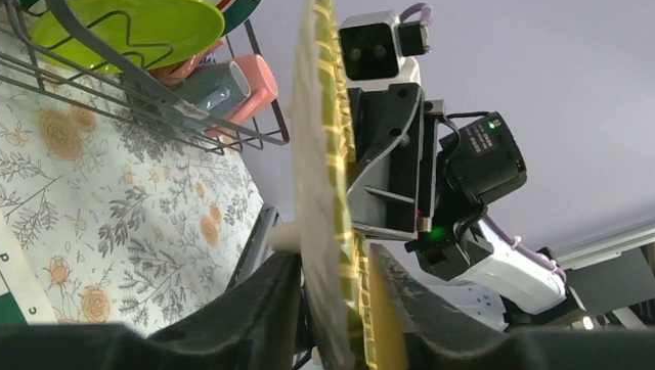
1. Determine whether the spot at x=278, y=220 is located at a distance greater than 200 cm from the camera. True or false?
False
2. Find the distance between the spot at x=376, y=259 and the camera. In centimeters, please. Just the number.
12.2
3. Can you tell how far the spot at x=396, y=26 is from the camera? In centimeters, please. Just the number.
31.1
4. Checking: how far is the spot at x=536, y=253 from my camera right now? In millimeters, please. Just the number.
554
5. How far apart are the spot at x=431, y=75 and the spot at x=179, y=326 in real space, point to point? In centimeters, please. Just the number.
71.1
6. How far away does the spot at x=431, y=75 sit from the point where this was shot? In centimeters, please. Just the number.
72.8
